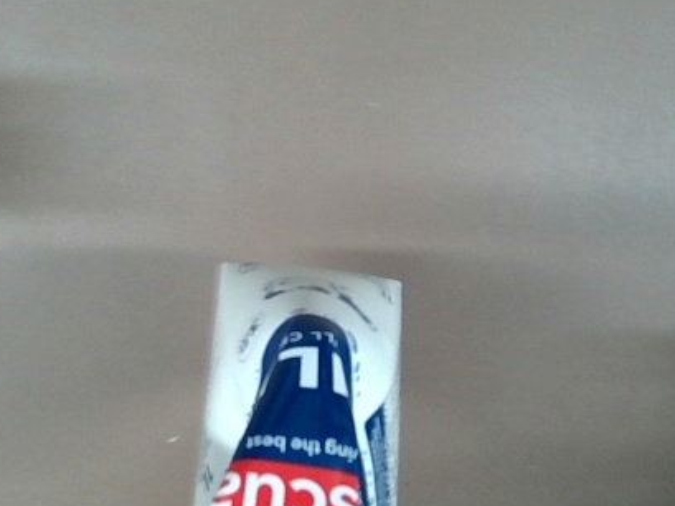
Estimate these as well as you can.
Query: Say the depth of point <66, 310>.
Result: About 389 mm.
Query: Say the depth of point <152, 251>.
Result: About 390 mm.
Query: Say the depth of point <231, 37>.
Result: About 381 mm.
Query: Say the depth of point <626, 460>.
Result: About 445 mm.
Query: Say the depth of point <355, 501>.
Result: About 111 mm.
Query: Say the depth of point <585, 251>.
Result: About 421 mm.
